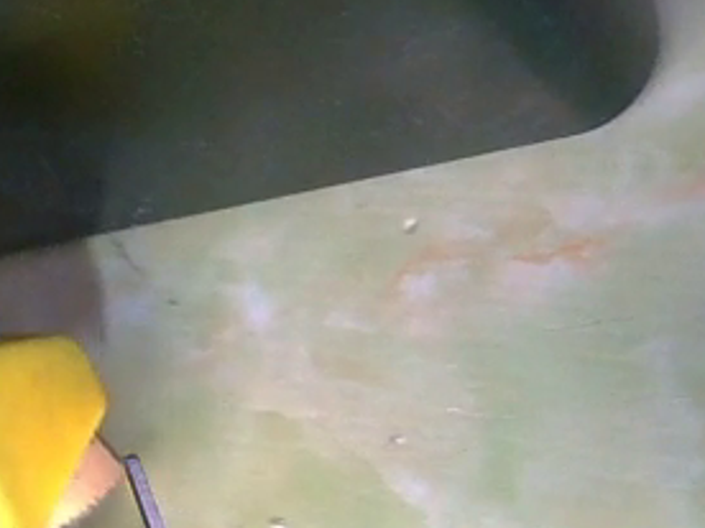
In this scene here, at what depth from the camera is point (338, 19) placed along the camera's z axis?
0.385ft

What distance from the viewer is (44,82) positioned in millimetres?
129

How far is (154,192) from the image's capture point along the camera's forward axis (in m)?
0.177

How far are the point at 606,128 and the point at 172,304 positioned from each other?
3.33 inches

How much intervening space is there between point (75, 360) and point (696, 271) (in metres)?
0.097

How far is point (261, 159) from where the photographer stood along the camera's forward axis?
0.162m

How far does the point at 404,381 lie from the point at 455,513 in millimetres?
23

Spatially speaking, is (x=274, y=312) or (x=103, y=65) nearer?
(x=103, y=65)

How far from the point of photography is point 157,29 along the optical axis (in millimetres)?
116

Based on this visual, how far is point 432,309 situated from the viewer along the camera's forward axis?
0.538 ft

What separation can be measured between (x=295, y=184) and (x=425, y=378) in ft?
0.135

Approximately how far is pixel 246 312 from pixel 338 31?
0.073 metres

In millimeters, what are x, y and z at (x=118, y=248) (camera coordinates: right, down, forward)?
(-48, -3, 200)

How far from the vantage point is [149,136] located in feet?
0.491

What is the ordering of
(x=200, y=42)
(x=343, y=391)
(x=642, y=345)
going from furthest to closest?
(x=343, y=391)
(x=642, y=345)
(x=200, y=42)

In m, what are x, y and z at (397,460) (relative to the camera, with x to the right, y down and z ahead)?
(0.007, 0.032, 0.162)

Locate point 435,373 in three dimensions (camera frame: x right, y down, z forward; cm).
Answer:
(1.3, 1.8, 16.2)

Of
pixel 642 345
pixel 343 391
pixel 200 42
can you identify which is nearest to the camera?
pixel 200 42

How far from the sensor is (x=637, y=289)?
0.150 metres

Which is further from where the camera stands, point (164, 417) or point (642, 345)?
point (164, 417)

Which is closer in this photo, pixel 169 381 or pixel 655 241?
pixel 655 241

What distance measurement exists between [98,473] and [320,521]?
0.131 ft

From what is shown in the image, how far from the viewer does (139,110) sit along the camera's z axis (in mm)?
139
